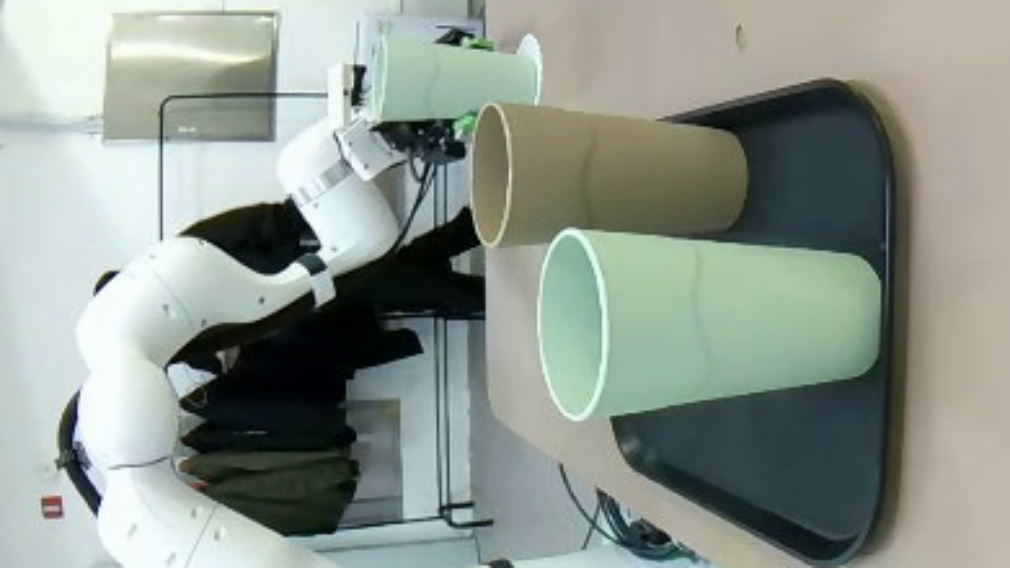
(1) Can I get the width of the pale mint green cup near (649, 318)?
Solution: 0.072 m.
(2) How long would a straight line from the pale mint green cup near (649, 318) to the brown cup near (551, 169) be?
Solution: 0.153 m.
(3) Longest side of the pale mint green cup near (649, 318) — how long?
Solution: 0.169 m.
